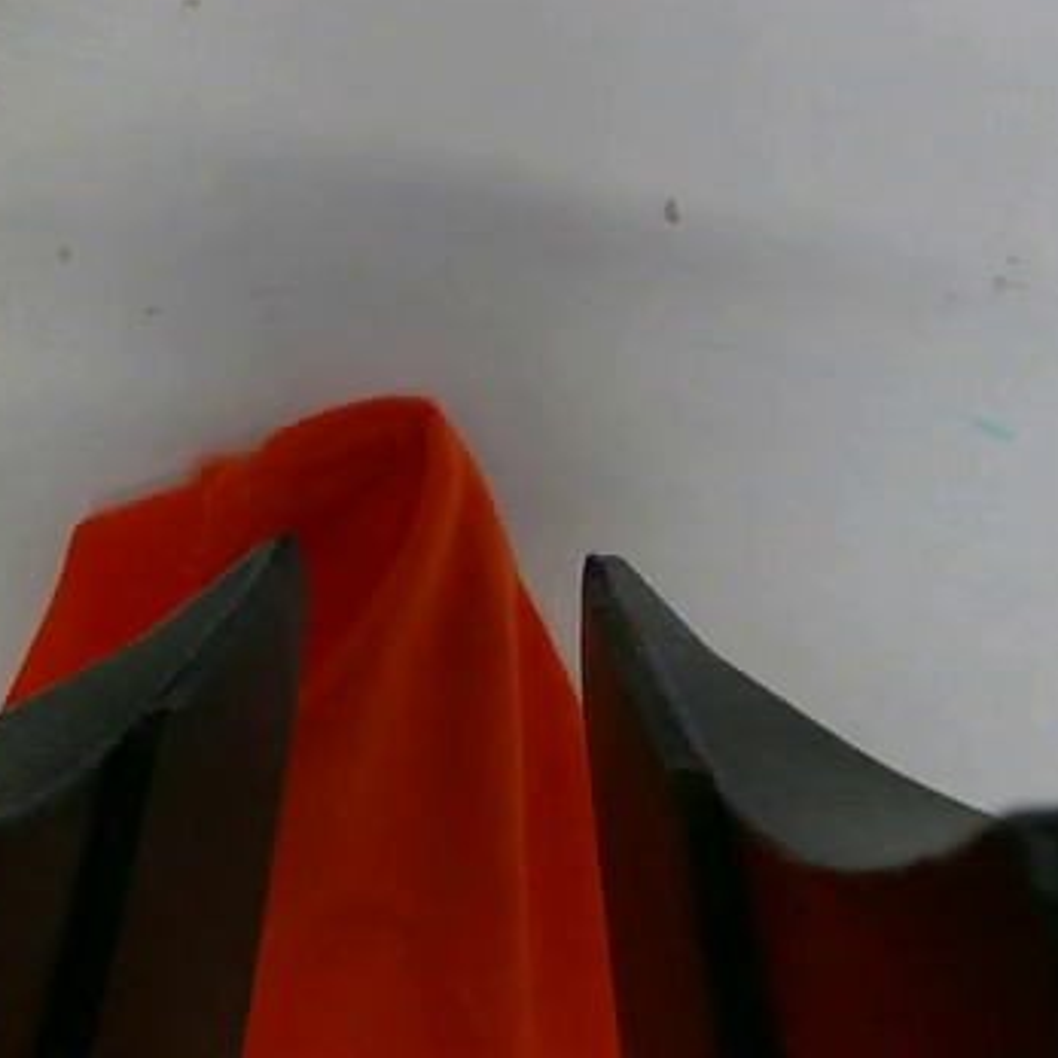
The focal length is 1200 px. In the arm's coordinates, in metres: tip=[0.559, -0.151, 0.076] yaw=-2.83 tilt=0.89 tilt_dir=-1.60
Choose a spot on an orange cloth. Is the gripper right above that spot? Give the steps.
Orange cloth: pixel (428, 1019)
Spot straight below the gripper: (330, 519)
Error right in the picture ≈ 0.015 m
Error up in the picture ≈ -0.087 m
Picture right, in the arm's axes = (cos(yaw), sin(yaw)) = (cos(-2.83), sin(-2.83)) = (-0.952, -0.307)
Picture up, in the arm's axes = (-sin(yaw), cos(yaw)) = (0.307, -0.952)
Move = error right · picture right + error up · picture up = 0.015 · (-0.952, -0.307) + (-0.087) · (0.307, -0.952) = (-0.041, 0.078) m
Target = tip + move = (0.559, -0.151) + (-0.041, 0.078) = (0.518, -0.073) m
Distance to move = √((-0.041)² + 0.078²) = 0.088 m
Lined up (within 0.02 m)? 0.088 ≥ 0.02, so no
